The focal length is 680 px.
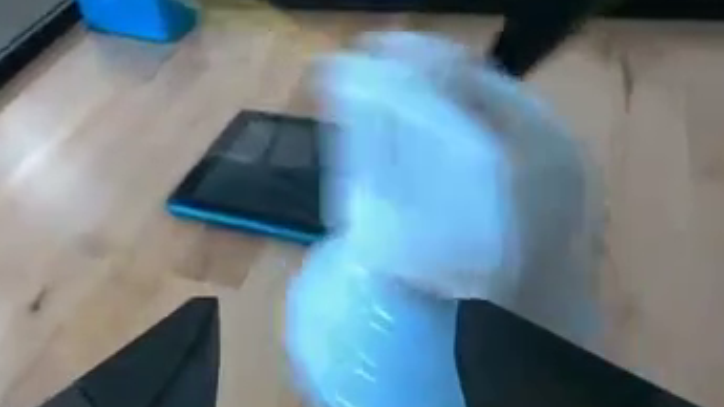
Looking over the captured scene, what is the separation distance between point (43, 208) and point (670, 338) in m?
0.385

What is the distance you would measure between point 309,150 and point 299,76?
0.358 feet

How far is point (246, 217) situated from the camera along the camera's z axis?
413 mm

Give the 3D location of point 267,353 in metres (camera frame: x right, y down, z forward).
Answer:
(-0.049, 0.077, 0.343)

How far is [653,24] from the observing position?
0.555 metres

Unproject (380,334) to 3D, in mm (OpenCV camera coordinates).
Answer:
(3, 24, 127)

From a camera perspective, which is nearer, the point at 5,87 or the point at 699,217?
the point at 699,217

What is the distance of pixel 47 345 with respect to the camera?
0.355 metres

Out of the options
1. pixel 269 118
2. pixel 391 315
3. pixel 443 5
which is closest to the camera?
pixel 391 315

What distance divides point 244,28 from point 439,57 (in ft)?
1.752

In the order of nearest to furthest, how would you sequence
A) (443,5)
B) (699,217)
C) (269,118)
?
(699,217) → (269,118) → (443,5)

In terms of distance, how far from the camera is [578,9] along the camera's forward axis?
128 mm

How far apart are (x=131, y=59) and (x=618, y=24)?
41.1 cm

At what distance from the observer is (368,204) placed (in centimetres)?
12.4

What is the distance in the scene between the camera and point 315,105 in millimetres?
511

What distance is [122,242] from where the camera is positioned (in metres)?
0.414

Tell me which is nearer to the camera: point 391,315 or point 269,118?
point 391,315

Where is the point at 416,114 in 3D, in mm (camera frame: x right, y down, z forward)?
(9, -15, 117)

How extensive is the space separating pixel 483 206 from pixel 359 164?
2.3cm

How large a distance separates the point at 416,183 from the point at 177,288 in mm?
291

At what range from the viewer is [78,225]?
430mm

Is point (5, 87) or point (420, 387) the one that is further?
point (5, 87)

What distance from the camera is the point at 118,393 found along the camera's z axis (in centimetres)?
6.9
